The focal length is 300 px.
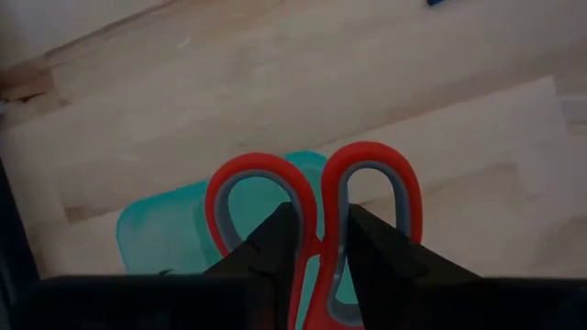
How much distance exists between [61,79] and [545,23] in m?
0.36

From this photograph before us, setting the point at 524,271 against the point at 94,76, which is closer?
the point at 524,271

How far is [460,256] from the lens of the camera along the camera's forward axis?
0.21 meters

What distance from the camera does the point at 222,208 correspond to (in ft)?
0.38

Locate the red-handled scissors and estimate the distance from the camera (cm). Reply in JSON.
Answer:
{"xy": [331, 200], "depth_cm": 10.1}

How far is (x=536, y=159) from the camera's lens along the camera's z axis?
196mm

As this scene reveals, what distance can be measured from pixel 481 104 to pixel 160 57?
23.5cm

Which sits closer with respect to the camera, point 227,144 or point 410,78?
point 410,78

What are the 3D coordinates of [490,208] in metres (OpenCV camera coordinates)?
(0.134, 0.028, 0.203)

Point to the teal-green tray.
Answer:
(157, 233)

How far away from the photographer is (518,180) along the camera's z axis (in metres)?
0.20

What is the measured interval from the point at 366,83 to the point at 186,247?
0.17 metres

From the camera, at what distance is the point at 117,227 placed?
0.799ft

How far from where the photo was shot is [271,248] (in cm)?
7.0

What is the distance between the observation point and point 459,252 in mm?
209

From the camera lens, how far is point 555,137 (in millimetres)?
193

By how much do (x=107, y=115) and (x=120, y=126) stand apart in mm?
14

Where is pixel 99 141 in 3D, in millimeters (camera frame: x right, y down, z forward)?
(-160, -21, 241)
